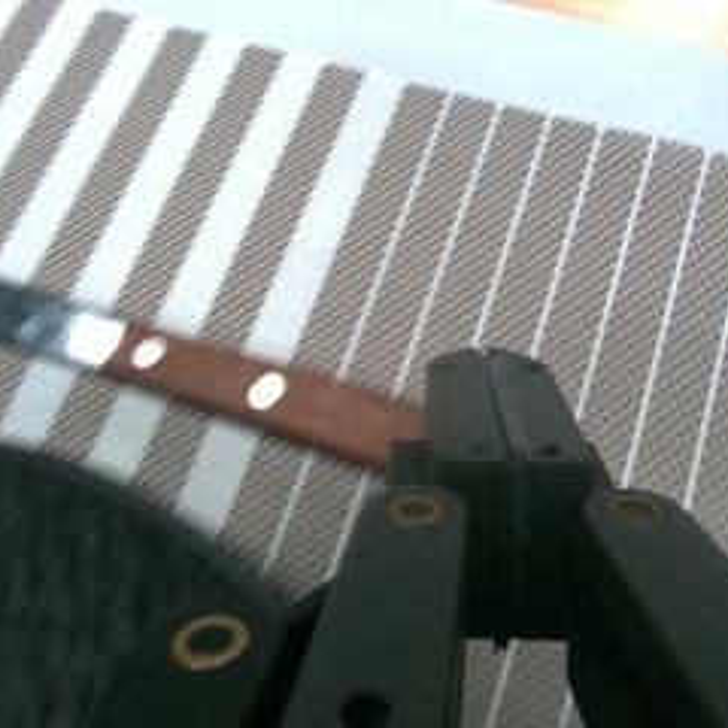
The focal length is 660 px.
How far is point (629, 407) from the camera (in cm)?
14.3
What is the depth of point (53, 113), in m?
0.173
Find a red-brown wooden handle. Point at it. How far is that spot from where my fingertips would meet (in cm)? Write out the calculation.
Where the fingertips would meet: at (472, 414), depth ≈ 11.2 cm
Red-brown wooden handle: at (329, 417), depth ≈ 13.2 cm
Ahead = object depth - fingertip depth = 13.2 - 11.2 = 2.0 cm
Right of the fingertips ≈ -2.7 cm
Down from the fingertips ≈ 0.2 cm
Straight-line distance = √(ahead² + right² + down²) = √(2.0² + (-2.7)² + 0.2²) = 3.4 cm
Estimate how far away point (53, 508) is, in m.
0.119
